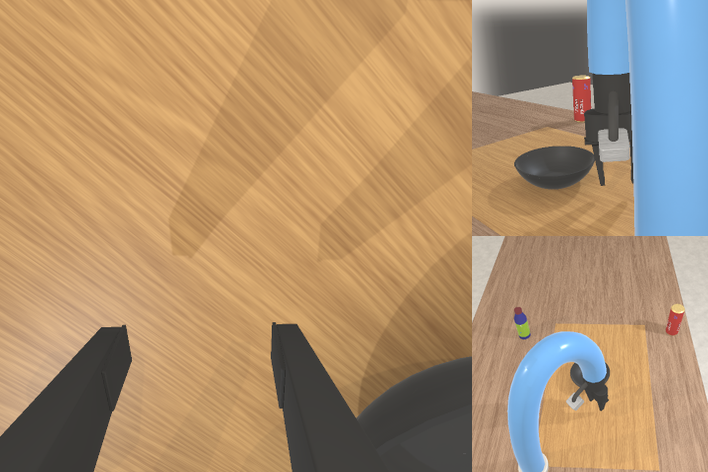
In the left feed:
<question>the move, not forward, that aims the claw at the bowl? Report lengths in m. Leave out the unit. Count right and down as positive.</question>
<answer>(0.113, 0.066)</answer>
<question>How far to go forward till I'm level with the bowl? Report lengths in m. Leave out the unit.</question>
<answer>0.016</answer>
